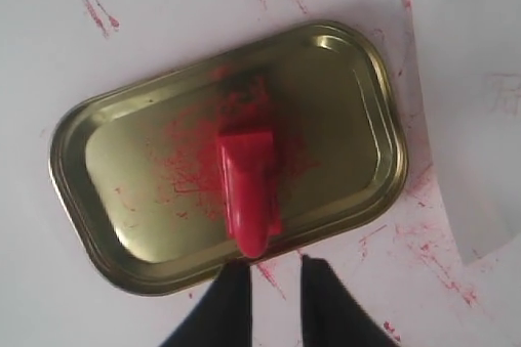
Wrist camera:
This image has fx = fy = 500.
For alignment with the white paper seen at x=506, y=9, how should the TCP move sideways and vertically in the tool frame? 93 millimeters right, 57 millimeters up
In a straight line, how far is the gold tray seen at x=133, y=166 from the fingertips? 106 millimeters
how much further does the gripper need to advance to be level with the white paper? 110 millimeters
